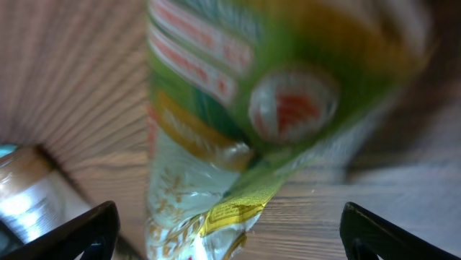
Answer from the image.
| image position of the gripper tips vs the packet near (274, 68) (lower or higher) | Lower. |
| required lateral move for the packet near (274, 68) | Right. |
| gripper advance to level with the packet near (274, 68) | 1.4cm. |
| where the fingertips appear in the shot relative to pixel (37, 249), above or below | Above. |
